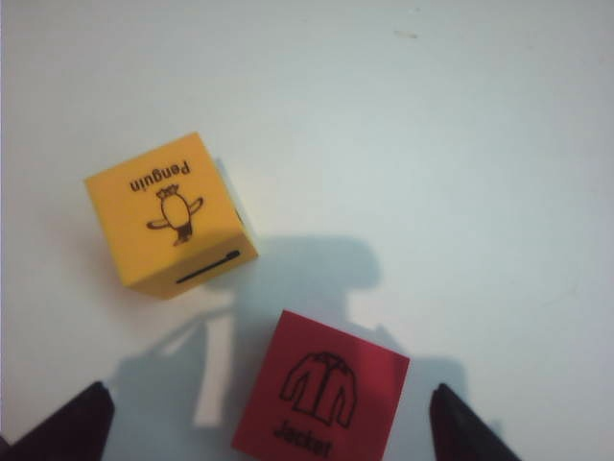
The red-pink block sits 15.5 cm from the camera.
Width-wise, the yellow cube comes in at 5.0 cm.
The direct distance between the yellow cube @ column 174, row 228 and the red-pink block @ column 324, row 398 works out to 8.7 cm.
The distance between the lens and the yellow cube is 17.5 cm.
